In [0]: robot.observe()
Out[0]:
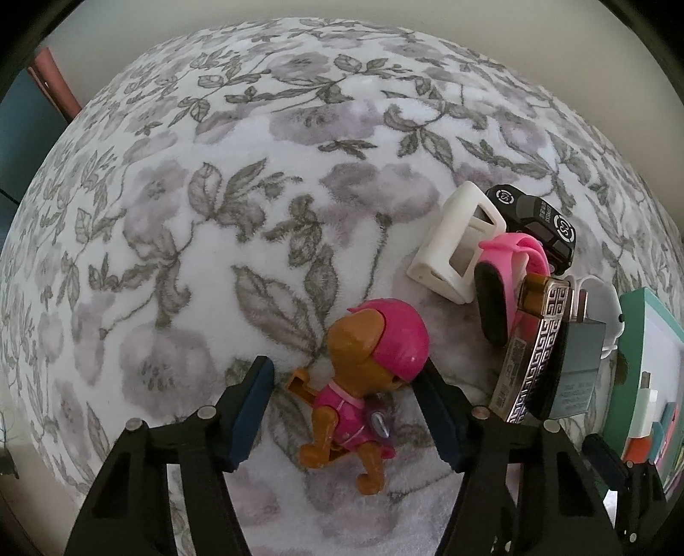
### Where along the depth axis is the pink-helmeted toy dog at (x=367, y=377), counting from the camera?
9.2 cm

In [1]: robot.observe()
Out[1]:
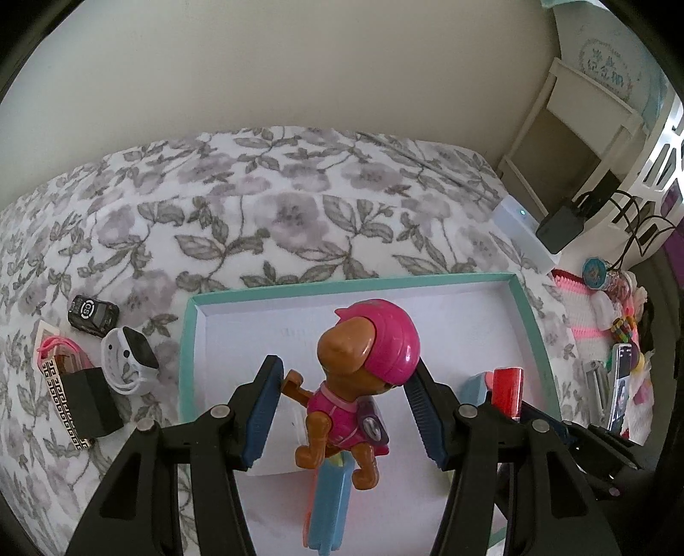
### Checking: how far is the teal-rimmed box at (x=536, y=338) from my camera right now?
19.6 cm

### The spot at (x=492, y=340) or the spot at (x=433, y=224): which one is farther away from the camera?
the spot at (x=433, y=224)

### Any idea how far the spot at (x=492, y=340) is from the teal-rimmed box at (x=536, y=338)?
4.8 cm

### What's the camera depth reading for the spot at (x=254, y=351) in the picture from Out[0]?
12.2 cm

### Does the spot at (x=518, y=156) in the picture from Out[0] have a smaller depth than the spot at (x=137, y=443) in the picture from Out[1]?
no

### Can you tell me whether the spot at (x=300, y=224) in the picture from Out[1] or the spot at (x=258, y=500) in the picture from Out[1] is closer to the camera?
the spot at (x=258, y=500) in the picture from Out[1]

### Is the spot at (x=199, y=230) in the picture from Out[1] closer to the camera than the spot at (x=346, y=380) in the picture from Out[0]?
no

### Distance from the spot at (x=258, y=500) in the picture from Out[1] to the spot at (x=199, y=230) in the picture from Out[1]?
24.0 cm

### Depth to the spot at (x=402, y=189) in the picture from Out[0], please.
14.4 cm

